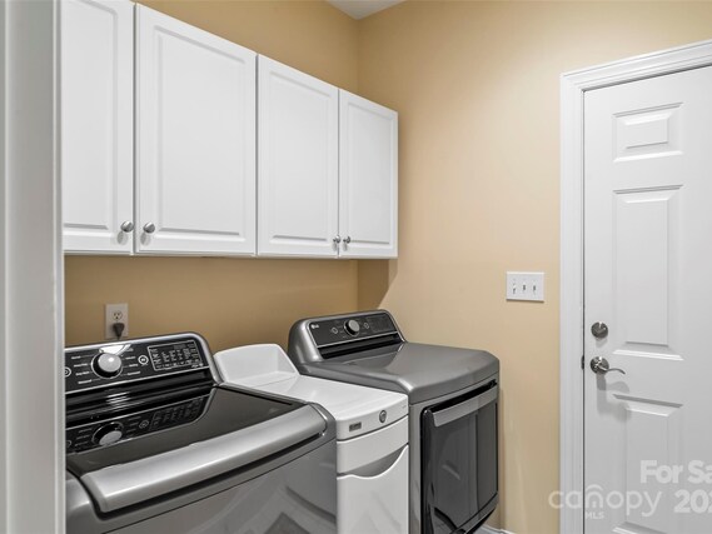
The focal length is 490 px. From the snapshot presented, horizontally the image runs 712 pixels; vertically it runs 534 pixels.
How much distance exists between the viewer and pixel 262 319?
86.6 inches

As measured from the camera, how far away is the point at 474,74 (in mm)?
2269

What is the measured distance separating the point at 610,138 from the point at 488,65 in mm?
663

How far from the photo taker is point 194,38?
1553mm

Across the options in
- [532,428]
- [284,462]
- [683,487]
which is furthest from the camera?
[532,428]

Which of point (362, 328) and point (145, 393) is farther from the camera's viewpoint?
point (362, 328)

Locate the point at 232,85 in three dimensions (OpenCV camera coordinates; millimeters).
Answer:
(-420, -617, 1664)

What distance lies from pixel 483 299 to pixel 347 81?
1405 mm

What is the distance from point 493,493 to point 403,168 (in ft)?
5.20

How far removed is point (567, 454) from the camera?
197 centimetres

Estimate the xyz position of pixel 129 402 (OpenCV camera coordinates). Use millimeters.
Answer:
(-639, 382, 1391)

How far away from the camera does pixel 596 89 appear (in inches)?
75.6

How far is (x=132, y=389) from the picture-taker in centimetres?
143

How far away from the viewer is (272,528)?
115 centimetres

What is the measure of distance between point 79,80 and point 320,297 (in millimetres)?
1478

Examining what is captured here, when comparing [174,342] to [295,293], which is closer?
[174,342]

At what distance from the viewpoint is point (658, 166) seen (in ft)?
5.86

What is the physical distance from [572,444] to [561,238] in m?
0.85

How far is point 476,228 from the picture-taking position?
2.26 meters

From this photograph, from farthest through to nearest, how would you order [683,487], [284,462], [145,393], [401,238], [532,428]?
[401,238] → [532,428] → [683,487] → [145,393] → [284,462]

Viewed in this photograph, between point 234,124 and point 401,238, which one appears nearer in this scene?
point 234,124

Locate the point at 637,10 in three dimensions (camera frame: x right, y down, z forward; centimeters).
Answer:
(107, -98, 182)

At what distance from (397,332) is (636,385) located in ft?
3.42
